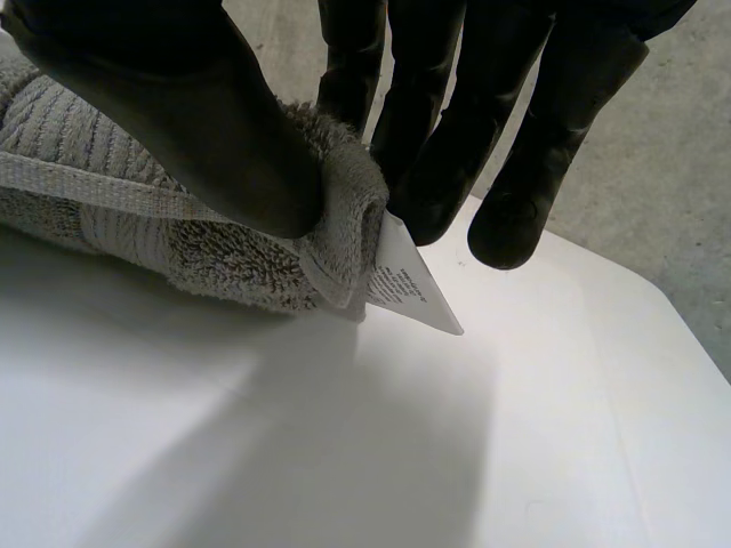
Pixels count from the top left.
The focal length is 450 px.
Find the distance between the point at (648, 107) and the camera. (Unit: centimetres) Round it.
55 centimetres
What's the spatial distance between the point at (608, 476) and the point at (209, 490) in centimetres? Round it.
17 centimetres
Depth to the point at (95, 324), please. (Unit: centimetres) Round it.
16 centimetres
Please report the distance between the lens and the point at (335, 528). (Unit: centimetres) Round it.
13 centimetres
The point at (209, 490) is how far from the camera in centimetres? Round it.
13 centimetres
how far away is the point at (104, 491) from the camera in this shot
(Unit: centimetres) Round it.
11 centimetres
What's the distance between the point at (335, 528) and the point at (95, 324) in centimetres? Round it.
11 centimetres
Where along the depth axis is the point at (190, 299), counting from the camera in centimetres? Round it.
19 centimetres
